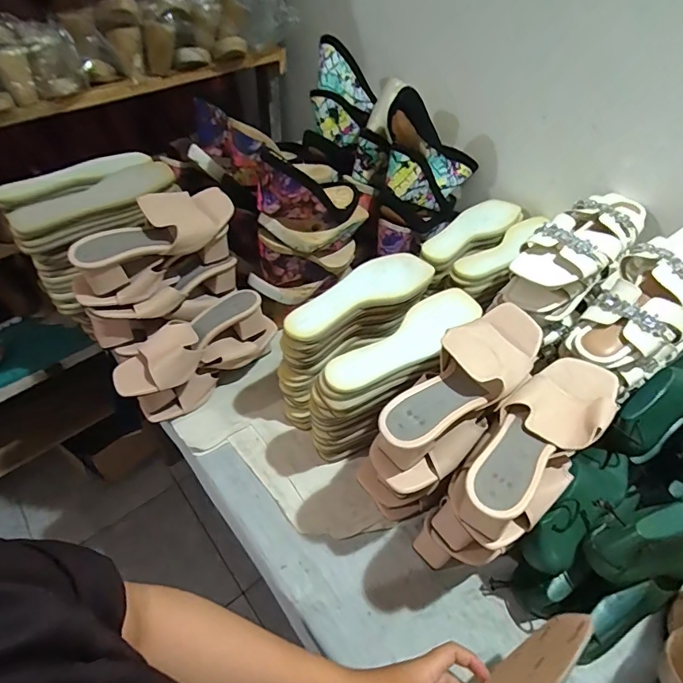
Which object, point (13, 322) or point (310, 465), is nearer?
point (310, 465)

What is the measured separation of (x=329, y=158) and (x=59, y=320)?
2.241ft

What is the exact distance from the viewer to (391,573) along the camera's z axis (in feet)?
1.888

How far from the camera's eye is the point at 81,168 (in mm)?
725

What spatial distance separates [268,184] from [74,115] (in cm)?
43.0

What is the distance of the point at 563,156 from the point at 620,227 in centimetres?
23.2

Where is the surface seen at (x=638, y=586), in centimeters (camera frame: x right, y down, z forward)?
(32.9, 27.2, 49.7)

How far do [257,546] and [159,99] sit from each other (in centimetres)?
82.4

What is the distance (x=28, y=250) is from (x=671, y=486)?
3.020ft

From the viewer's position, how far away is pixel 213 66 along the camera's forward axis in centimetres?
90.7

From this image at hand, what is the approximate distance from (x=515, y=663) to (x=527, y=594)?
0.120m

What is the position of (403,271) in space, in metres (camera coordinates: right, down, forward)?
(0.090, -0.102, 0.650)

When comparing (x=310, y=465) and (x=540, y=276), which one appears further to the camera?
(x=310, y=465)

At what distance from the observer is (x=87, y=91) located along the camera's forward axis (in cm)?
75.8

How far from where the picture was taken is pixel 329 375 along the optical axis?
0.527 metres

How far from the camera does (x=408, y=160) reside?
74.3cm

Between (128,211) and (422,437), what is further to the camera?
(128,211)

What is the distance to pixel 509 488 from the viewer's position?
16.17 inches

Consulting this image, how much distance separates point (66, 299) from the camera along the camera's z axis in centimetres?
71.3

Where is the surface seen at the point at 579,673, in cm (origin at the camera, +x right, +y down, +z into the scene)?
(27.3, 38.1, 51.3)

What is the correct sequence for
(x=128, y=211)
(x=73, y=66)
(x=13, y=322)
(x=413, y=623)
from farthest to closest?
(x=13, y=322) → (x=73, y=66) → (x=128, y=211) → (x=413, y=623)

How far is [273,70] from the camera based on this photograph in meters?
1.029

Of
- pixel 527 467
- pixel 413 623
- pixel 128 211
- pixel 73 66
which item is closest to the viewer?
pixel 527 467
